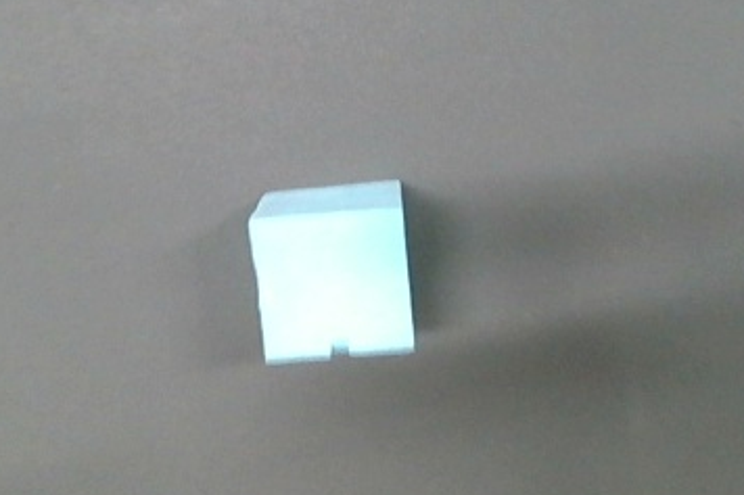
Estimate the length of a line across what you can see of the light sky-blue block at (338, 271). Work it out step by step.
Actual size ≈ 5.8 cm
Opposite edges: (257, 279), (405, 266)
Apparent size = √((405 − 257)² + (279 − 266)²) = 149 px
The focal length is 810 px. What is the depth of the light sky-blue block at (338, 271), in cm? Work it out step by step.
Distance = focal length × actual size ÷ apparent size = 810 × 5.8 ÷ 149 = 31.5 cm
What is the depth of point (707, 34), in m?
0.343
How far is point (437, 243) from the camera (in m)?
0.367
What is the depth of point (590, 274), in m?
0.370
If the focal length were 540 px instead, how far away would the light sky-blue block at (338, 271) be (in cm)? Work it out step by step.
Distance = focal length × actual size ÷ apparent size = 540 × 5.8 ÷ 149 = 21.0 cm
